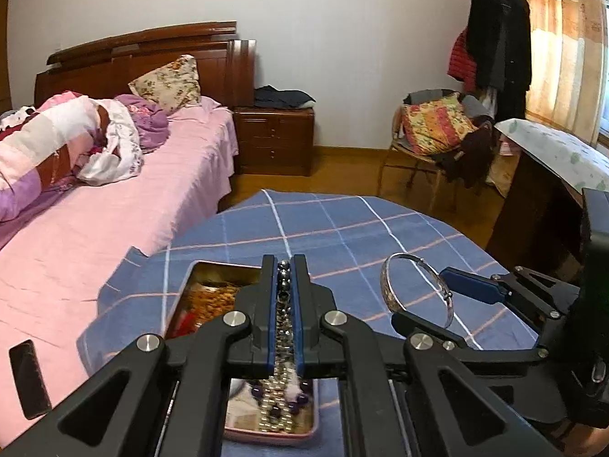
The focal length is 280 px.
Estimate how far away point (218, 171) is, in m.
1.294
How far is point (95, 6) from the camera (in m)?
1.563
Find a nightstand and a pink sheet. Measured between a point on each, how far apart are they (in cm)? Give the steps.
Nightstand: at (276, 139), depth ≈ 183.8 cm
Pink sheet: at (182, 186), depth ≈ 91.6 cm
Difference in the image plane ≈ 45.0 cm
Depth difference = 183.8 - 91.6 = 92.2 cm
Total distance = sqrt(difference in the image plane^2 + depth difference^2) = sqrt(45.0^2 + 92.2^2) = 102.6 cm
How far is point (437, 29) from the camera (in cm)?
181.4
